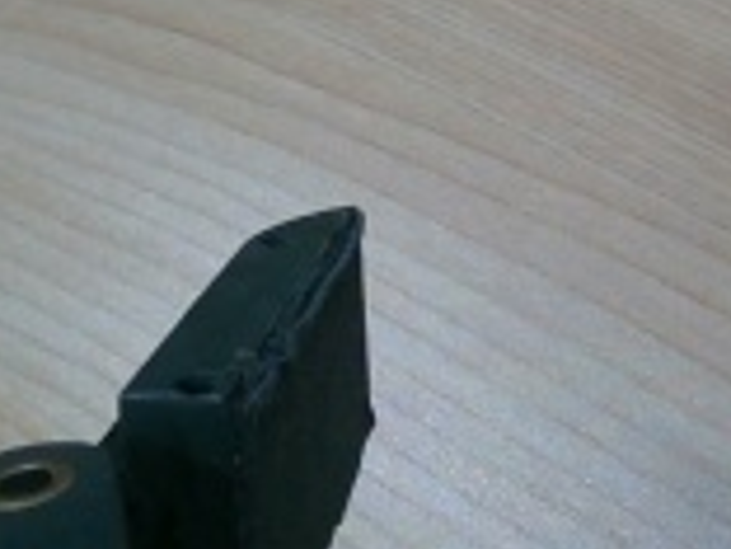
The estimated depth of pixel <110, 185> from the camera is 195 millimeters.
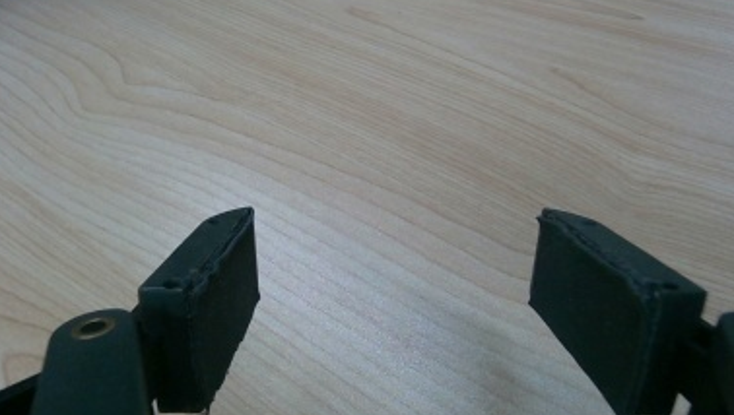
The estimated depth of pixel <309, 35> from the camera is 229 millimeters.
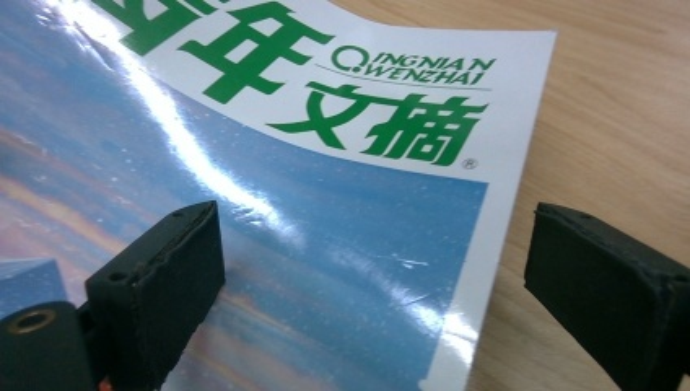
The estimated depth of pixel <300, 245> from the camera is 91 millimeters.
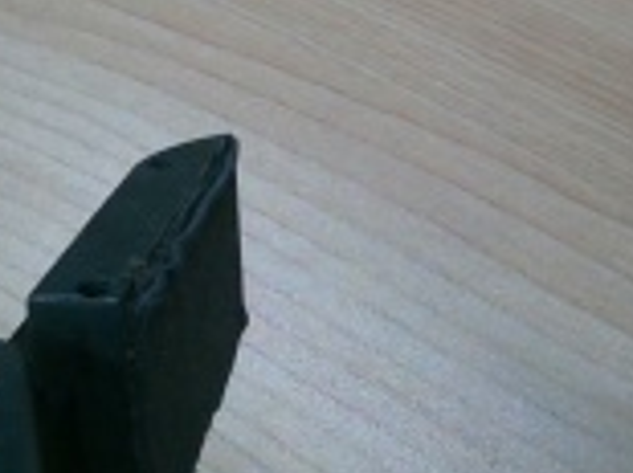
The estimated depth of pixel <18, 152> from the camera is 185 millimeters.
